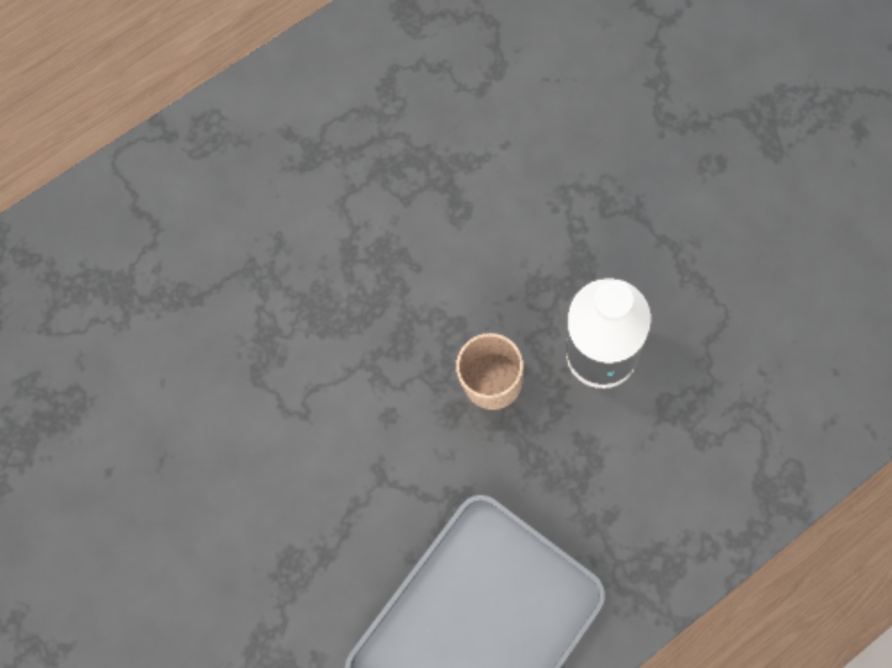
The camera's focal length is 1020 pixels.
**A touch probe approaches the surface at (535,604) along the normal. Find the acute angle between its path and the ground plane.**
90 degrees

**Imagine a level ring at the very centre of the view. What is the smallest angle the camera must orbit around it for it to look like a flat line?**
74 degrees

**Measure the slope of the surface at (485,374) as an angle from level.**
0 degrees

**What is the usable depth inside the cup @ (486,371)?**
5.9 cm

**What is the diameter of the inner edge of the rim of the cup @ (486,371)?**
5.4 cm

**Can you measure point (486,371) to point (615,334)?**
17.8 cm

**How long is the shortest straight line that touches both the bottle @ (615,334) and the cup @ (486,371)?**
4.3 cm

